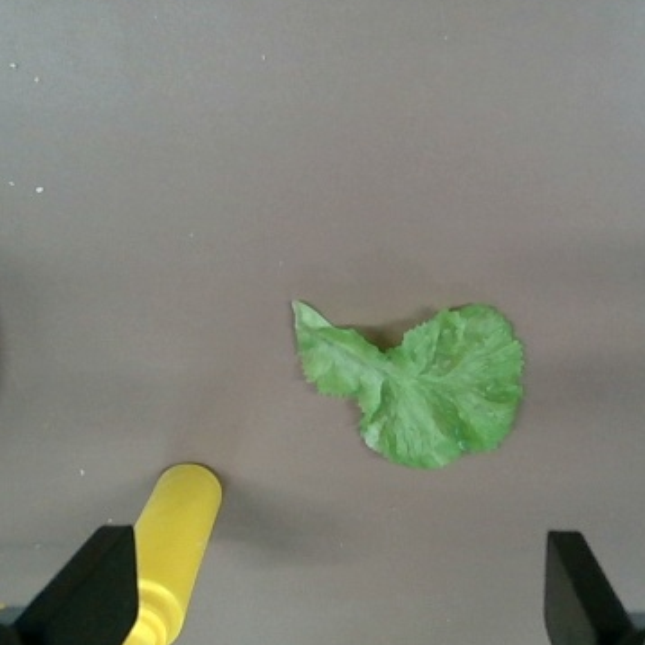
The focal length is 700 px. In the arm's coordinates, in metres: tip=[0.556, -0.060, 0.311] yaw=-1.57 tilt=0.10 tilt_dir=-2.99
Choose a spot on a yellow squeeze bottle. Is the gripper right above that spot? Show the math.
Yellow squeeze bottle: at (175, 525)
Going straight down, the gripper lands at: (365, 281)
Gap right in the picture ~ -0.120 m
Gap up in the picture ~ -0.139 m
Picture right, in the arm's axes = (cos(yaw), sin(yaw)) = (cos(-1.57), sin(-1.57)) = (0.001, -1.000)
Picture up, in the arm's axes = (-sin(yaw), cos(yaw)) = (1.000, 0.001)
Move = gap right * picture right + gap up * picture up = -0.120 * (0.001, -1.000) + (-0.139) * (1.000, 0.001) = (-0.139, 0.120) m
Target = tip + move = (0.556, -0.060) + (-0.139, 0.120) = (0.417, 0.060) m
Distance to move = sqrt((-0.139)**2 + 0.120**2) = 0.184 m
Lined up (within 0.02 m)? 0.184 >= 0.02, so no
